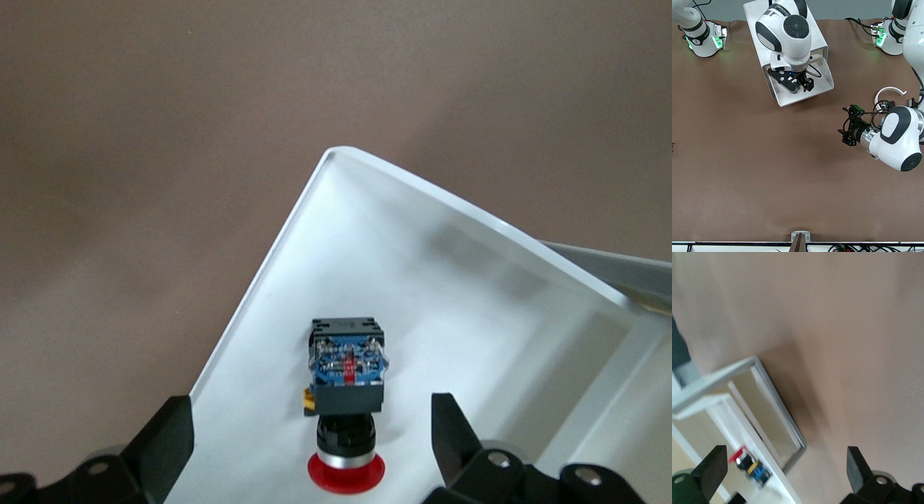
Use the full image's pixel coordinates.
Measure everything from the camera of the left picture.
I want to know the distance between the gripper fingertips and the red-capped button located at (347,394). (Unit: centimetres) Approx. 2.4 cm
